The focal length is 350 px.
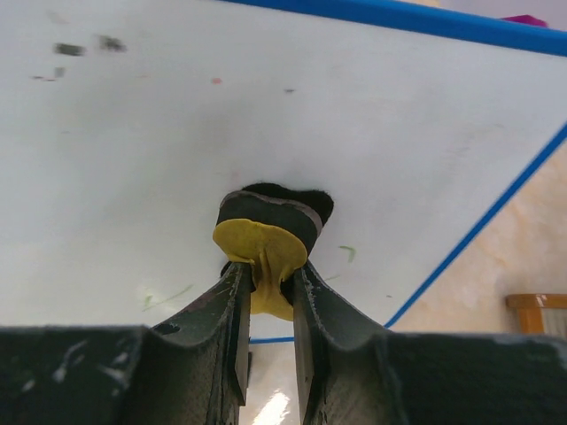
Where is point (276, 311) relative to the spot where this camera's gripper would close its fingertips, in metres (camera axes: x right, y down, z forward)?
(0.001, 0.018, -0.011)

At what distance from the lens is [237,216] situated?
116 millimetres

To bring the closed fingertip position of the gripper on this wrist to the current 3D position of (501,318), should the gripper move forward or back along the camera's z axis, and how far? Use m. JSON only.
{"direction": "forward", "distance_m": 0.158}

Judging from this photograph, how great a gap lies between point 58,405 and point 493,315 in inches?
13.86

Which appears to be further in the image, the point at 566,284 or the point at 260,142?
the point at 566,284

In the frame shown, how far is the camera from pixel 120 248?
16.3cm

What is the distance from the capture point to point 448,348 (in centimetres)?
3.3

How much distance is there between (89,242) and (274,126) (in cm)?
10.5

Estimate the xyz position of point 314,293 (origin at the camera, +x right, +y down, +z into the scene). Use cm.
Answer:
(0.9, 2.3, 10.1)

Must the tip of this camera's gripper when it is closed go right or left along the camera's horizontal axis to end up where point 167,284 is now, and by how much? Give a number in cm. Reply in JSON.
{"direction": "left", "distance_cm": 5.7}

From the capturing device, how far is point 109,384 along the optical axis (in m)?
0.035

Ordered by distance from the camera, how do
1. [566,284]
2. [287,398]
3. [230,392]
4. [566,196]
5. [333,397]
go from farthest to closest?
[566,196]
[566,284]
[287,398]
[230,392]
[333,397]

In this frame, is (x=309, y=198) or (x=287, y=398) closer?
(x=309, y=198)

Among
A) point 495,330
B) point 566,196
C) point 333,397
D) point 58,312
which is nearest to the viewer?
point 333,397

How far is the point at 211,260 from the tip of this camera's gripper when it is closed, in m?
0.038

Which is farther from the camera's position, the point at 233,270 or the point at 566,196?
the point at 566,196

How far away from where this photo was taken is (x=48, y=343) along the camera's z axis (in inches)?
1.32

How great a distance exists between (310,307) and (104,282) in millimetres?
131

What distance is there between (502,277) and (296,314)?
10.92 inches

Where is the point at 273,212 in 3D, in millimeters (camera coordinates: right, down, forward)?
(-3, -1, 116)

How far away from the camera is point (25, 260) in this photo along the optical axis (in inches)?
6.37

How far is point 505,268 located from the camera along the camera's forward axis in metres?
0.322

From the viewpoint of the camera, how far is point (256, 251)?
121 mm

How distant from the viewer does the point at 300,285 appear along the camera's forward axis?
11.3cm

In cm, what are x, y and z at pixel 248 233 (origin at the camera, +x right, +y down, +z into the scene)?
(-1.2, 0.6, 11.7)

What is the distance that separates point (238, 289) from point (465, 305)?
0.873 feet

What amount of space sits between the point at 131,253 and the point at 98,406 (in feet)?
0.470
